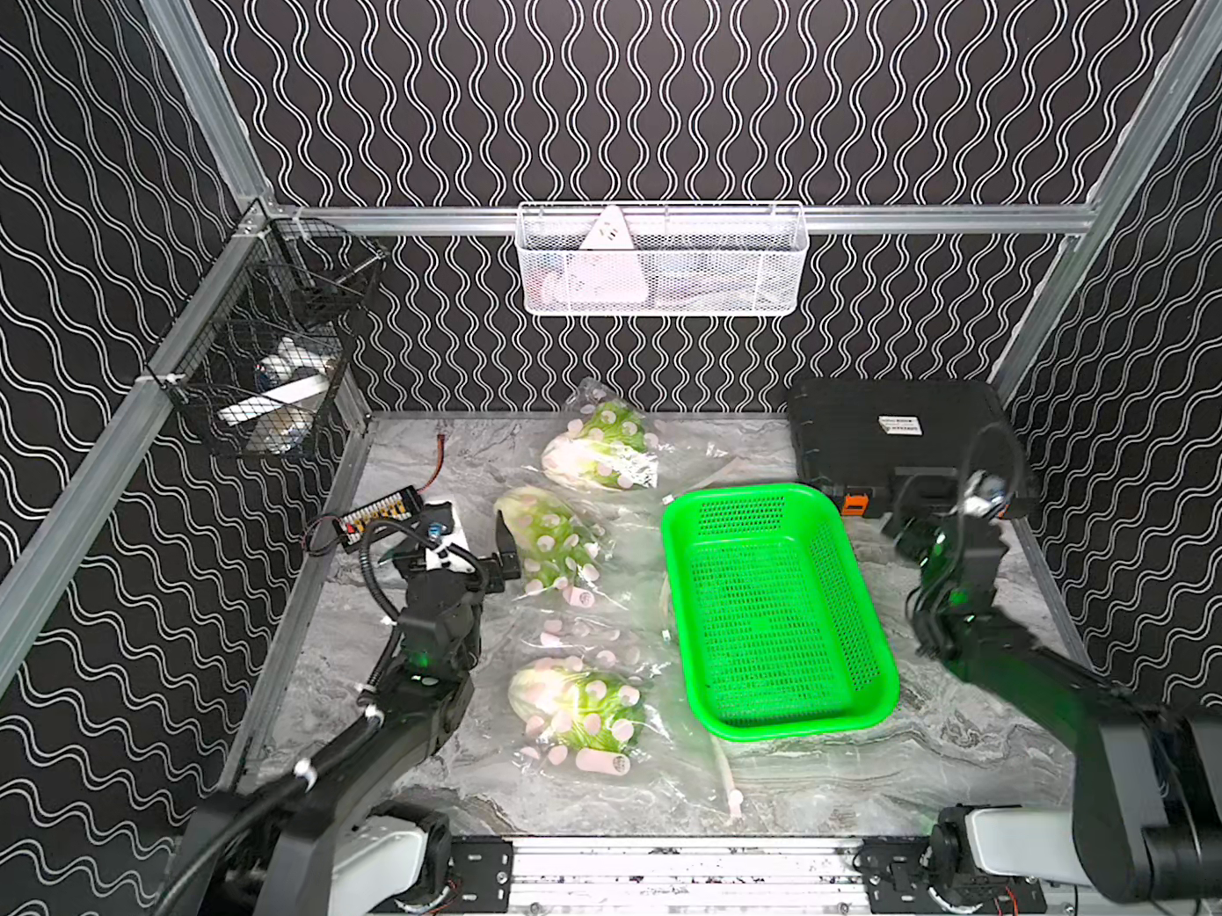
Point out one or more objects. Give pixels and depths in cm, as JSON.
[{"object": "aluminium base rail", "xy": [808, 873], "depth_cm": 76.8}]
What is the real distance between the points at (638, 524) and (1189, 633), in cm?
72.3
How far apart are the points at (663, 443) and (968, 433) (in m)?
0.516
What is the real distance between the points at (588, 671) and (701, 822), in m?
0.227
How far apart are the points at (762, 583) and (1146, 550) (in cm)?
50.4
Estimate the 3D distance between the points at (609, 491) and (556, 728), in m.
0.406
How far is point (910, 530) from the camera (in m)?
0.812
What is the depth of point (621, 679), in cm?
81.9
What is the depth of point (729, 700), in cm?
89.3
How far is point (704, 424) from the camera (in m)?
1.228
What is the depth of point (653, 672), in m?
0.826
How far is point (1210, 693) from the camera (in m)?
0.757
